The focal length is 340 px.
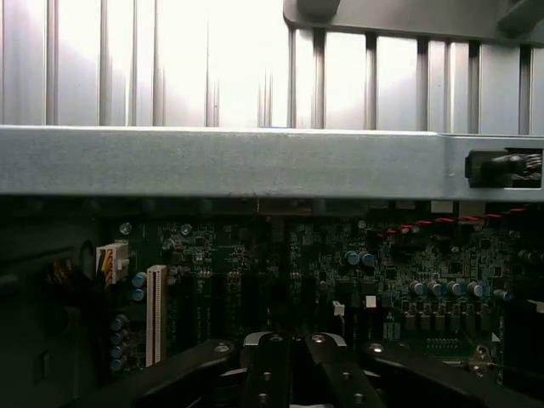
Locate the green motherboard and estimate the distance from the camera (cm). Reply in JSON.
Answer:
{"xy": [340, 281], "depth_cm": 22.8}

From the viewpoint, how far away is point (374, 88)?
0.819 ft

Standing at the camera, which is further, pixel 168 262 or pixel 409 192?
pixel 168 262

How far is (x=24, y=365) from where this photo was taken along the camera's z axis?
0.159m

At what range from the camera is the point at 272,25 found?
24.7 cm

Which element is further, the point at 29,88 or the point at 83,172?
the point at 29,88

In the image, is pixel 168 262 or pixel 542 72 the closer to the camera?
pixel 168 262

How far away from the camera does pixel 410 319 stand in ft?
0.741

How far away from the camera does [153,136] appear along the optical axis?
79 mm

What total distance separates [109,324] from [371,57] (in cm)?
26.8

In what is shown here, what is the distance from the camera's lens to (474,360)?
231 mm

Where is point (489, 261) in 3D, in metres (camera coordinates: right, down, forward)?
(0.153, 0.037, 0.233)

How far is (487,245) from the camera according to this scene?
23.2 centimetres

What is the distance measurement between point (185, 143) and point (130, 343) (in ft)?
0.652

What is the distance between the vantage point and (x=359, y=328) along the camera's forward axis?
0.227m

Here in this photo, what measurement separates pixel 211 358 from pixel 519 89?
0.963ft

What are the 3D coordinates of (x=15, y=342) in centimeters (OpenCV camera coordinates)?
(-11.8, 6.2, 15.3)

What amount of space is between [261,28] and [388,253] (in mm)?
188
